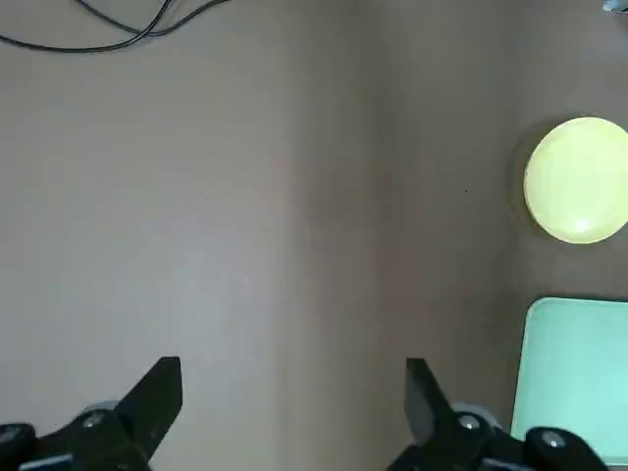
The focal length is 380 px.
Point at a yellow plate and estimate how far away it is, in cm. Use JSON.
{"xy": [576, 171], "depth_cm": 57.1}
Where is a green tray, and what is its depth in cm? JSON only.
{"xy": [572, 385], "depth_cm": 60.0}
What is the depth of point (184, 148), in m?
0.525
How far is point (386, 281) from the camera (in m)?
0.564
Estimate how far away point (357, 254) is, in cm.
55.7
